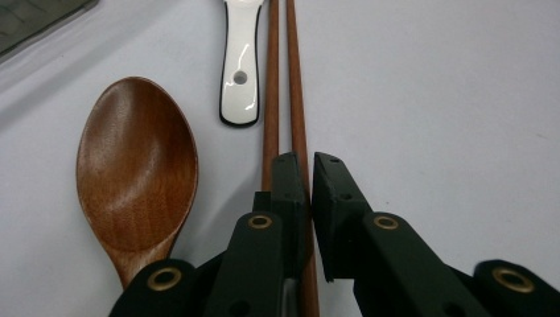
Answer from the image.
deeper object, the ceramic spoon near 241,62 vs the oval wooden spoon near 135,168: ceramic spoon
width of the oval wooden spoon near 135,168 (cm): 4
